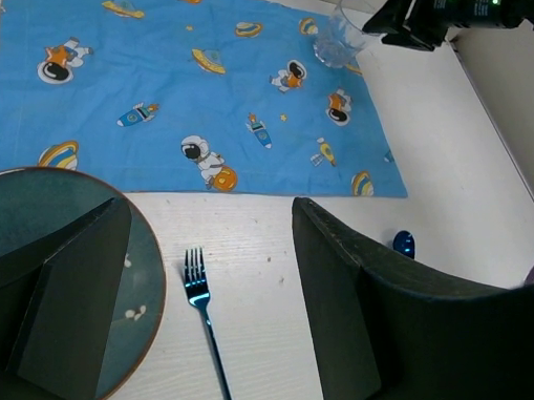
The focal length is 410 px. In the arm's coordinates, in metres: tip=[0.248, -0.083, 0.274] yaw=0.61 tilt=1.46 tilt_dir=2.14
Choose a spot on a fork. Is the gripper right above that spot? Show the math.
Fork: pixel (198, 307)
Going straight down, the gripper lands at: (105, 329)
Offset right in the image ≈ 0.086 m
Offset up in the image ≈ 0.027 m
Image right, in the arm's axes = (cos(yaw), sin(yaw)) = (cos(0.61), sin(0.61)) = (0.820, 0.573)
Image up, in the arm's axes = (-sin(yaw), cos(yaw)) = (-0.573, 0.820)
Move = offset right * image right + offset up * image up = 0.086 * (0.820, 0.573) + 0.027 * (-0.573, 0.820) = (0.055, 0.071) m
Target = tip + move = (0.248, -0.083) + (0.055, 0.071) = (0.303, -0.012) m
Distance to move = sqrt(0.055^2 + 0.071^2) = 0.090 m
Lined up (within 0.02 m)? 0.090 >= 0.02, so no
